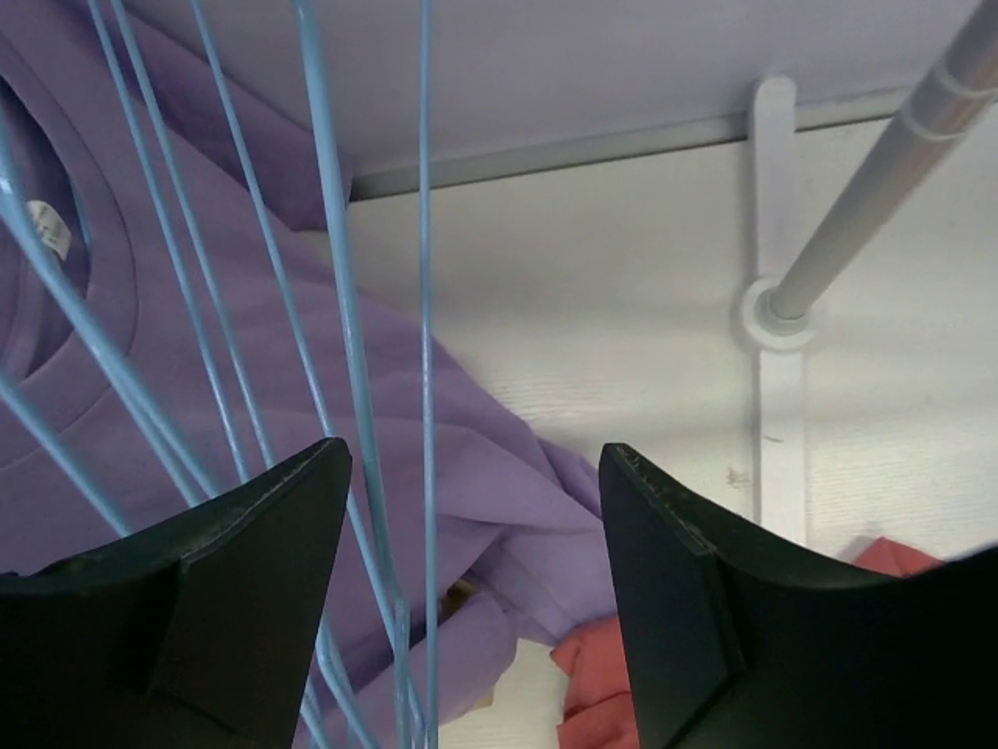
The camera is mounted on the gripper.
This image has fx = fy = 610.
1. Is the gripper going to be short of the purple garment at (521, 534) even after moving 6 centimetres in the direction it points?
yes
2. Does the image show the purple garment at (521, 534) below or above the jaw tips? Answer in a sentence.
The purple garment at (521, 534) appears below the jaw tips in the image.
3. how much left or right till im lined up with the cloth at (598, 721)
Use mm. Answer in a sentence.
The left-right offset of the cloth at (598, 721) with respect to the end effector is 73 millimetres right.
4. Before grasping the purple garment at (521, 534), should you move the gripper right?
yes
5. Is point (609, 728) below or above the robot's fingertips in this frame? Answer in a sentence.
In the frame, point (609, 728) is below the robot's fingertips.
